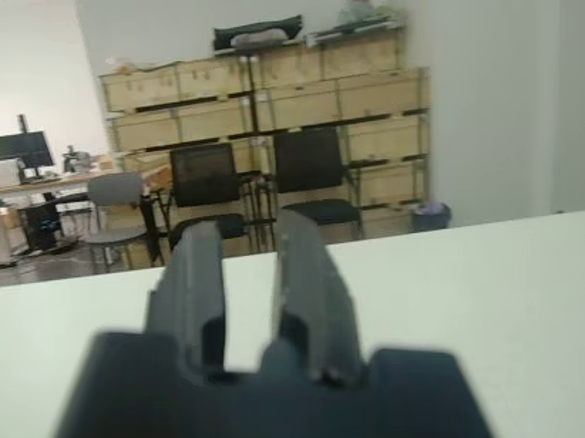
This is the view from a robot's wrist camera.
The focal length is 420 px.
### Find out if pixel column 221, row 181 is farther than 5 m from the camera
no

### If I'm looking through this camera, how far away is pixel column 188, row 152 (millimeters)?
~2470 mm

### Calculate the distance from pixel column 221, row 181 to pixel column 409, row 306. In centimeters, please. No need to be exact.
~218 cm

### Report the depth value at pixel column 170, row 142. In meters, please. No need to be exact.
~2.65 m

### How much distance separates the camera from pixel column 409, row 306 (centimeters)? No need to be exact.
~43 cm

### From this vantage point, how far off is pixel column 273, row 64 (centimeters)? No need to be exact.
~268 cm

